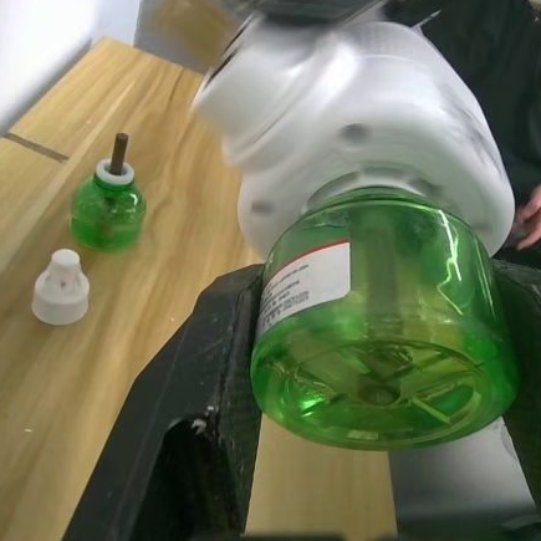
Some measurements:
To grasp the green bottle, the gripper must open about 38 millimetres.
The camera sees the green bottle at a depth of 64 millimetres.
